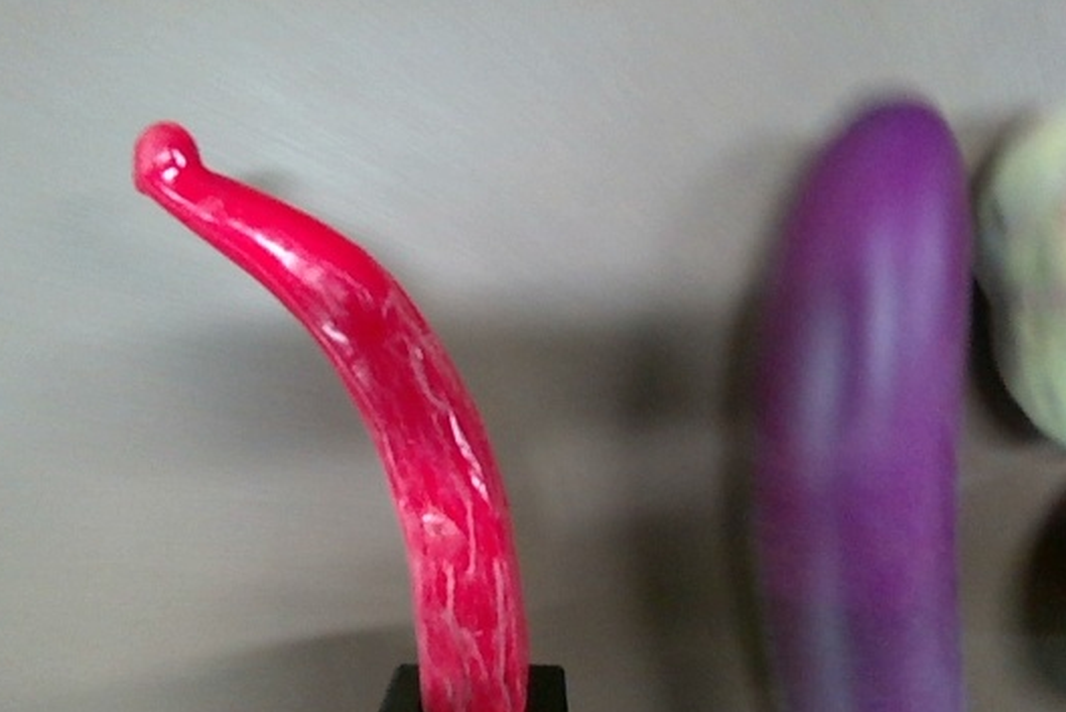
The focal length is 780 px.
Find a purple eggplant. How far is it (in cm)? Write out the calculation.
Pixel: (863, 358)
Edges: (756, 500), (953, 496)
Span in pixels = √((953 − 756)² + (500 − 496)²) = 197 px
Actual span ≈ 3.6 cm
Depth = focal length × actual span / span in pixels = 780 × 3.6 / 197 = 14.3 cm
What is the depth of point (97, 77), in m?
0.151
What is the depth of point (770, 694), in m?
0.190
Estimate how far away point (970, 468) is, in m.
0.186
